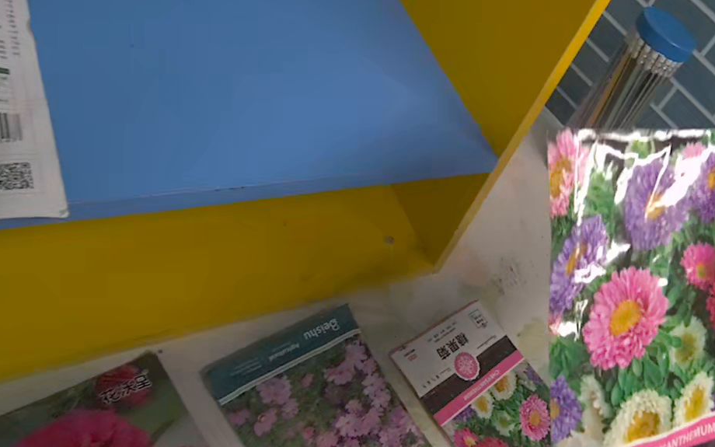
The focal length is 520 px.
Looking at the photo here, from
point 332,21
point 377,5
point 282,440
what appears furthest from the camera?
point 377,5

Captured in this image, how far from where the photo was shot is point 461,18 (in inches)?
15.81

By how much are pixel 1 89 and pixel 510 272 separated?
15.54 inches

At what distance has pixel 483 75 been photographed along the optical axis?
38.8cm

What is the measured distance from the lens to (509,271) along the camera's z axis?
0.512 m

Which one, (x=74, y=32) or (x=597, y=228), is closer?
(x=597, y=228)

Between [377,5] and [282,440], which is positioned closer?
[282,440]

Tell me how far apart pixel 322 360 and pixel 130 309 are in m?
0.128

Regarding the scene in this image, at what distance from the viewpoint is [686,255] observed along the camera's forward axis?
163mm

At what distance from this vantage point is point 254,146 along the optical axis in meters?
0.322

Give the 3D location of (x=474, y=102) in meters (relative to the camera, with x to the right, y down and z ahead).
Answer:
(0.092, -0.087, 0.401)

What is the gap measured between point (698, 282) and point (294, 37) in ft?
1.022

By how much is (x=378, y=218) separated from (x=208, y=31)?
200 mm

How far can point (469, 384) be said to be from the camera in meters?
0.427

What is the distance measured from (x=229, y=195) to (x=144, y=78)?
78 mm

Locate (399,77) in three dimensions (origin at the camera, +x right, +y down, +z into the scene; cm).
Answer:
(3.5, -10.2, 40.4)

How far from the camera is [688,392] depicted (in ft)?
0.543

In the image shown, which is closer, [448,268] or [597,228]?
[597,228]

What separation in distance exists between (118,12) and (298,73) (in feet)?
0.329

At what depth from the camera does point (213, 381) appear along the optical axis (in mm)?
383

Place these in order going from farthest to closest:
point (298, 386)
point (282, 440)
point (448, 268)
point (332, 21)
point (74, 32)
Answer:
point (448, 268)
point (332, 21)
point (298, 386)
point (282, 440)
point (74, 32)

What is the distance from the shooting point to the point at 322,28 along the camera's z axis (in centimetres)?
40.9

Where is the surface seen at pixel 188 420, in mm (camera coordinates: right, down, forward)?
(-102, 118, 366)
